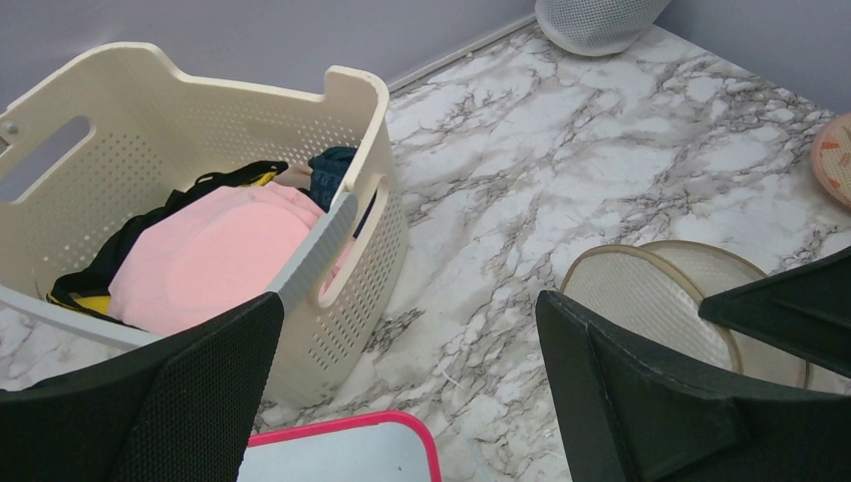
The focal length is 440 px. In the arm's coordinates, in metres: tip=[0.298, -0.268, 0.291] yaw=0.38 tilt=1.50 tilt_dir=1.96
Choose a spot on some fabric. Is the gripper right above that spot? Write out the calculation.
Fabric: at (205, 260)
Going straight down, the gripper lands at: (458, 453)
Error right in the picture ≈ -0.192 m
Error up in the picture ≈ 0.125 m
Picture right, in the arm's axes = (cos(yaw), sin(yaw)) = (cos(0.38), sin(0.38)) = (0.929, 0.371)
Picture up, in the arm's axes = (-sin(yaw), cos(yaw)) = (-0.371, 0.929)
Move = error right × picture right + error up × picture up = -0.192 × (0.929, 0.371) + 0.125 × (-0.371, 0.929) = (-0.225, 0.045) m
New position = tip + move = (0.298, -0.268) + (-0.225, 0.045) = (0.073, -0.223) m
Distance to move = √((-0.225)² + 0.045²) = 0.229 m
Lined up (within 0.02 m)? 0.229 ≥ 0.02, so no
